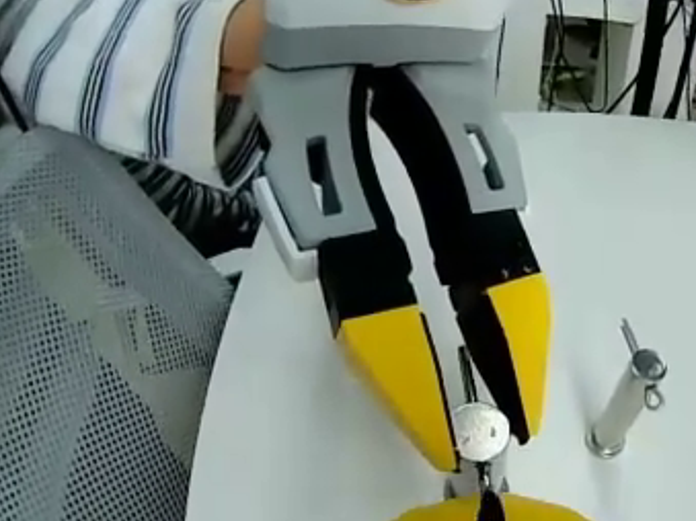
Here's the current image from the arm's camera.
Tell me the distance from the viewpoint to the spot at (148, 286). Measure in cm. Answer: 24.2 centimeters
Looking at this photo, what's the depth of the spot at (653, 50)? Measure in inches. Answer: 20.9 inches
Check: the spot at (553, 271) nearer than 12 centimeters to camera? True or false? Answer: false
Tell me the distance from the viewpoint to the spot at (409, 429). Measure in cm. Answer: 10.4 centimeters
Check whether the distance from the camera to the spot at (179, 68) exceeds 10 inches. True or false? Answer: false
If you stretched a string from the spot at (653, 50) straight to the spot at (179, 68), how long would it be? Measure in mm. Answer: 715 millimeters
